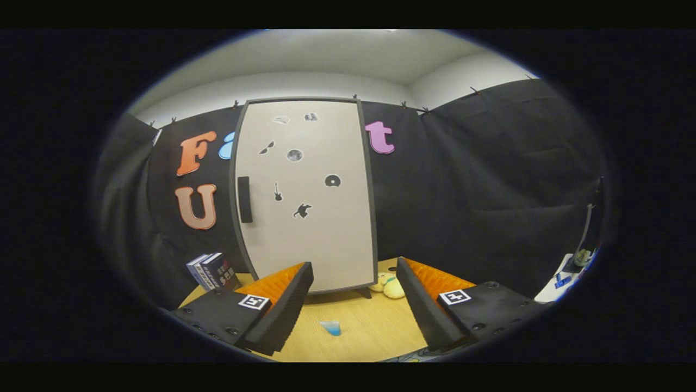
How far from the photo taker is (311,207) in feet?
1.592

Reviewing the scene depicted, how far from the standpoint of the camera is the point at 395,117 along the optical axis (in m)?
1.236

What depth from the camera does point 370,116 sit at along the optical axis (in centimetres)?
116.7

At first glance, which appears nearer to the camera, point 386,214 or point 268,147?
point 268,147

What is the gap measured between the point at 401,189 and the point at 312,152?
90.4 centimetres

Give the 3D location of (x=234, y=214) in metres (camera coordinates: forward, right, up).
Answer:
(0.422, -0.332, -0.036)

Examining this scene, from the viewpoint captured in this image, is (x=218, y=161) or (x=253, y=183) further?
(x=218, y=161)

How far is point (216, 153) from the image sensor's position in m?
0.848

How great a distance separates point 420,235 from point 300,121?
1.195 m

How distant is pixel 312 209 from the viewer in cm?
48.6

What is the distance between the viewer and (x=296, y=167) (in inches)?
18.42

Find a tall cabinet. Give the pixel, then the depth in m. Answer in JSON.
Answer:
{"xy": [306, 196], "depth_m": 0.481}

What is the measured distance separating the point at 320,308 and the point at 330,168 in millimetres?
564

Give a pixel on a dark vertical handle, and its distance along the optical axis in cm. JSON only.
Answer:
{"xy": [244, 200], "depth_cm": 41.8}

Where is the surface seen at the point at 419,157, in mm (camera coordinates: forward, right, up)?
(1253, 510, 403)

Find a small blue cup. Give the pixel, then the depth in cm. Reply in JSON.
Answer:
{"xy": [331, 328], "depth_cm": 38.3}

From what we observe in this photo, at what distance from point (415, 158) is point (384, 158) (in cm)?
25.7

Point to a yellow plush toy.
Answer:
[389,285]

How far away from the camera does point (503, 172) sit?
0.754m

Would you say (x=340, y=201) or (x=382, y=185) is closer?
(x=340, y=201)

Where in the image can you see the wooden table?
(370, 326)

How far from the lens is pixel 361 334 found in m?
0.391
